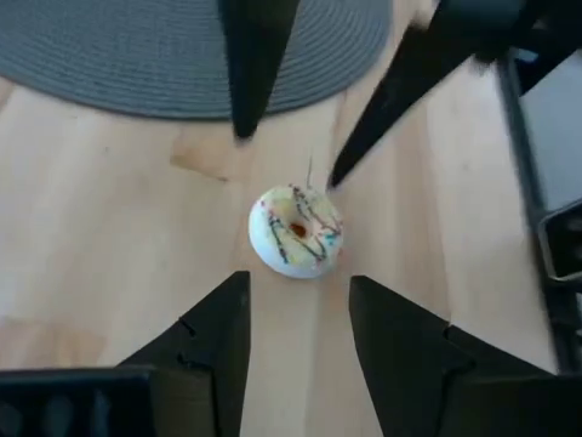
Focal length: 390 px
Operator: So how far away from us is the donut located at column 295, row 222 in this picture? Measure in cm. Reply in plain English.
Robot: From the viewpoint of this photo, the donut located at column 295, row 222 is 19.3 cm away.
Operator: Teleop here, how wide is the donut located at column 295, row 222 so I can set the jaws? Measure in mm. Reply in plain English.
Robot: The donut located at column 295, row 222 is roughly 47 mm across.
